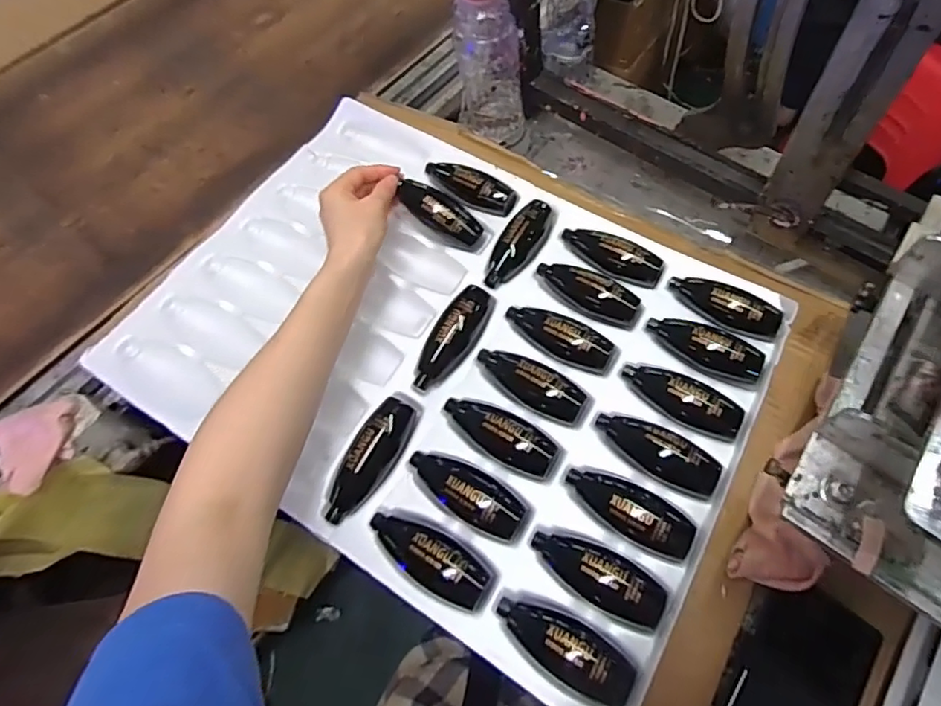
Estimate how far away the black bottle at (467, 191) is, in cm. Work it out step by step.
Endpoints: (425, 166), (514, 206)
Physical size ≈ 10.0 cm
Size in the image = √((514 - 425)² + (206 - 166)²) = 98 px
Focal length ≈ 570 px
Depth = focal length · physical size / size in the image = 570 · 10.0 / 98 = 58.2 cm
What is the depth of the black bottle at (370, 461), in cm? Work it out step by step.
Endpoints: (407, 402), (331, 525)
Physical size ≈ 11.5 cm
Size in the image = √((407 - 331)² + (525 - 402)²) = 145 px
Depth = focal length · physical size / size in the image = 570 · 11.5 / 145 = 45.2 cm
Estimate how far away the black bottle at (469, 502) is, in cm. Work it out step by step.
Endpoints: (410, 457), (523, 528)
Physical size ≈ 10.3 cm
Size in the image = √((523 - 410)² + (528 - 457)²) = 133 px
Depth = focal length · physical size / size in the image = 570 · 10.3 / 133 = 44.1 cm
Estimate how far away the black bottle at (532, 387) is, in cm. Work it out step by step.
Endpoints: (477, 355), (583, 412)
Physical size ≈ 10.1 cm
Size in the image = √((583 - 477)² + (412 - 355)²) = 120 px
Depth = focal length · physical size / size in the image = 570 · 10.1 / 120 = 48.0 cm
